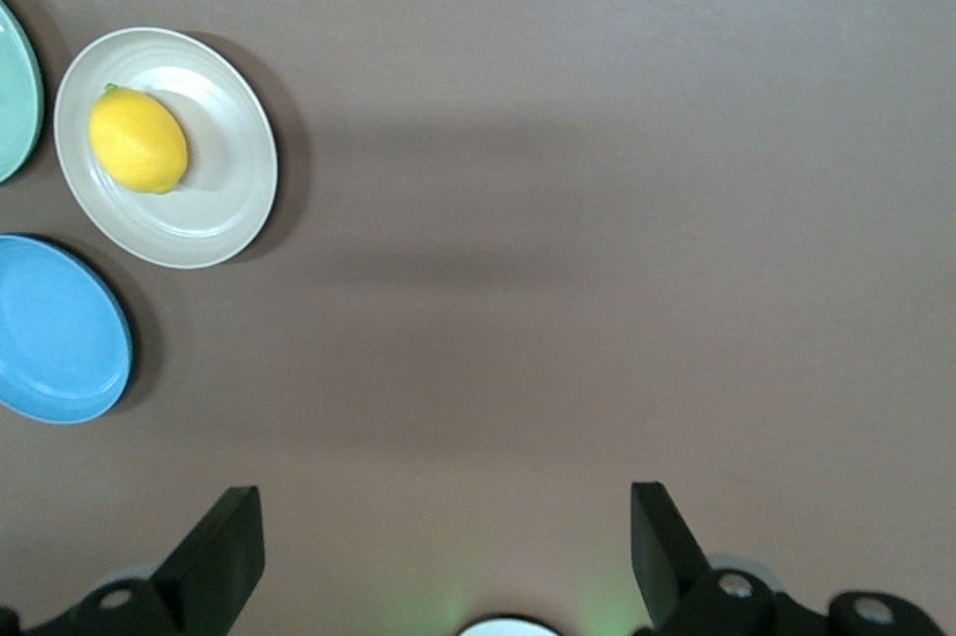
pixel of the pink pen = not visible
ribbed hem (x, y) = not in this picture
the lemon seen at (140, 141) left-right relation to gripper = left
